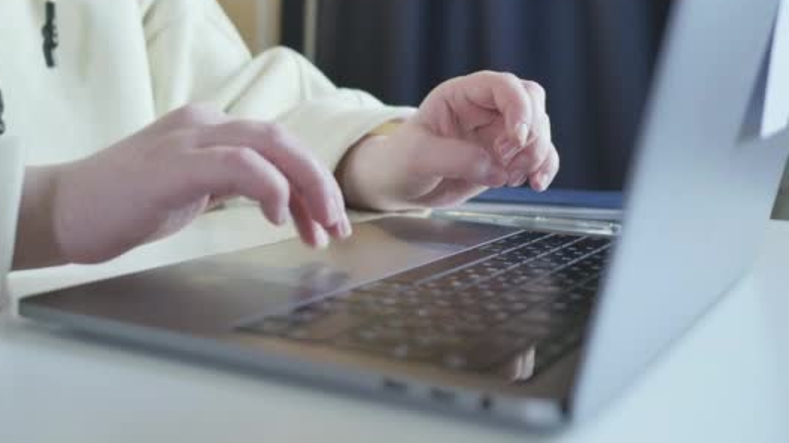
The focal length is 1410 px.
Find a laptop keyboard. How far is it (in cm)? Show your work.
Location: (466, 309)
Endpoints: (242, 330), (597, 285)
Span in the image = sqrt((597 - 242)^2 + (330 - 285)^2) = 358 px
Real span ≈ 18.0 cm
Distance = focal length * real span / span in the image = 1410 * 18.0 / 358 = 70.9 cm
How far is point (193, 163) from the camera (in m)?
0.796
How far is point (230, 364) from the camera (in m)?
0.663
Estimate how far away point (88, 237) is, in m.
0.836
